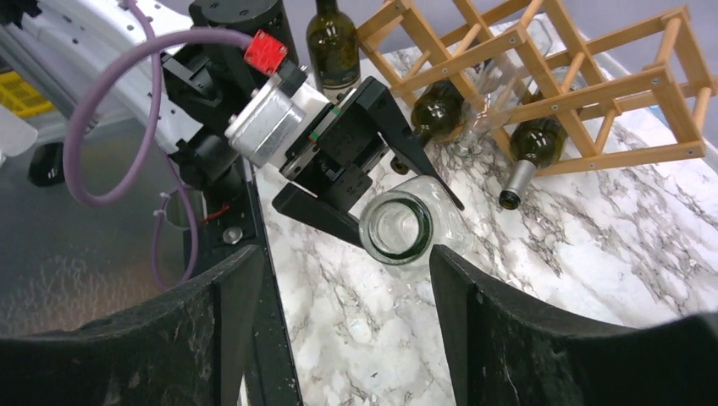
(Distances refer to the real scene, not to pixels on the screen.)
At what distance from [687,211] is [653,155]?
190 mm

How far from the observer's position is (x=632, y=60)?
697 millimetres

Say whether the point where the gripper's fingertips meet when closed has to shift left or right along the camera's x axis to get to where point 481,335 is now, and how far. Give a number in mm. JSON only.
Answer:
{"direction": "right", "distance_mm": 34}

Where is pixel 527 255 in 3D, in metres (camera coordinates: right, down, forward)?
(0.238, 0.072, 0.525)

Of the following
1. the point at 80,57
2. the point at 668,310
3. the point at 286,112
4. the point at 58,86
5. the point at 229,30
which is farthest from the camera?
the point at 58,86

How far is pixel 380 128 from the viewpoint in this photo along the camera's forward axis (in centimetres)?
26.1

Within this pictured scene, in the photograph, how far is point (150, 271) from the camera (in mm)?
549

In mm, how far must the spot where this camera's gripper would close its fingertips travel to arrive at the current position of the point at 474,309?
67

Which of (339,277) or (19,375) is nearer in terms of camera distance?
(19,375)

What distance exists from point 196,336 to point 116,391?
2.7cm

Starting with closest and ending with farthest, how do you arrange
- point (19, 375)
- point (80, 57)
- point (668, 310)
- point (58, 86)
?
point (19, 375), point (80, 57), point (668, 310), point (58, 86)

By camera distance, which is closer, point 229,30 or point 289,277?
point 229,30

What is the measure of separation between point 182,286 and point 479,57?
1.479 feet

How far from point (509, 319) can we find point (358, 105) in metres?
0.199

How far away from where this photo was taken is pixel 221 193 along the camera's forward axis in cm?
57.4

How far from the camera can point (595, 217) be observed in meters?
0.549

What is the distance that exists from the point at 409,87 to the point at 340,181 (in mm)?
326

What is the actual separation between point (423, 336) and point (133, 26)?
46.4 centimetres

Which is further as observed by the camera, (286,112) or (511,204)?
(511,204)

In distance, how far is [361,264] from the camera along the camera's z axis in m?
0.535

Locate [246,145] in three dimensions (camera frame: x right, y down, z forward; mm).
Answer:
(-62, -33, 201)

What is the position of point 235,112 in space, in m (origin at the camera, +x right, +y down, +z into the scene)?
(-0.113, -0.083, 0.332)

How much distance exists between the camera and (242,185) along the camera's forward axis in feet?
1.989

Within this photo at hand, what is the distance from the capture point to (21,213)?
0.620 meters

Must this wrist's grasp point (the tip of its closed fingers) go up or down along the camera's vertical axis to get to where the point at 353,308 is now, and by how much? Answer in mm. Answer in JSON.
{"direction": "down", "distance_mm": 122}

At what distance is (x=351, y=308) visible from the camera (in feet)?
1.649

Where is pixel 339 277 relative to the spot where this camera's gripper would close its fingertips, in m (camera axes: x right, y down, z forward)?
(-0.025, 0.084, 0.378)
